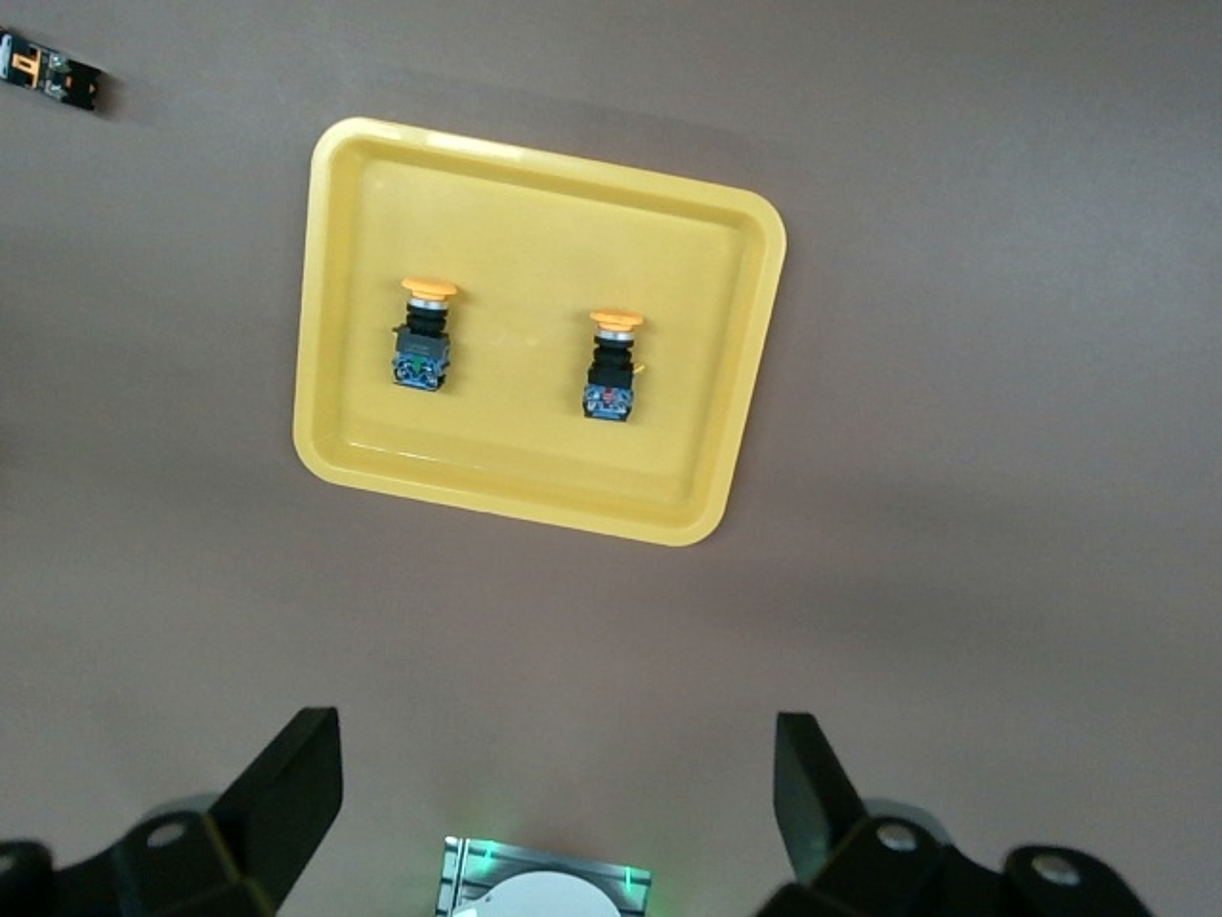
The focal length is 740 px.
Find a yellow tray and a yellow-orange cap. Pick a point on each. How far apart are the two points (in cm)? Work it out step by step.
Yellow tray: at (545, 237), depth ≈ 54.2 cm
Yellow-orange cap: at (426, 287), depth ≈ 53.6 cm
Offset in the image plane ≈ 9.3 cm
Depth offset = 54.2 − 53.6 = 0.6 cm
Distance = √(offset in the image plane² + depth offset²) = √(9.3² + 0.6²) = 9.3 cm
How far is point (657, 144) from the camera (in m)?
0.521
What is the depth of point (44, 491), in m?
0.607
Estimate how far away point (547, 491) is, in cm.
58.4
